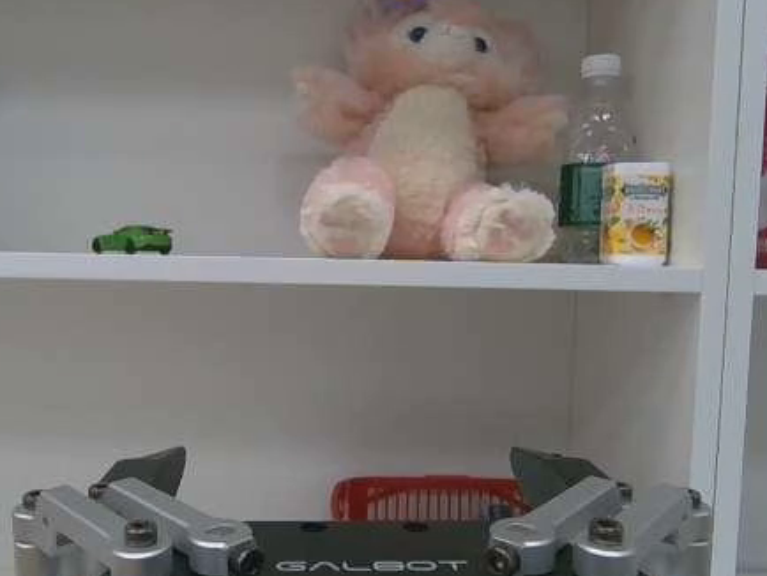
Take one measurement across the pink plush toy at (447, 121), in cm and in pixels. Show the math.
Actual span ≈ 22.9 cm
Edge pixels: (302, 118), (565, 125)
Span in the image = √((565 − 302)² + (125 − 118)²) = 263 px
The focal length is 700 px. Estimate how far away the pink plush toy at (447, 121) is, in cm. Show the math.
Distance = focal length × actual span / span in the image = 700 × 22.9 / 263 = 61.0 cm
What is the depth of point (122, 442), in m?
0.748
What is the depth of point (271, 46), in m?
0.721
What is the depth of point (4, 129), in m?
0.727
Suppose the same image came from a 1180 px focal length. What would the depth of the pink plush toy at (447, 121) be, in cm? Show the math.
Distance = focal length × actual span / span in the image = 1180 × 22.9 / 263 = 102.7 cm
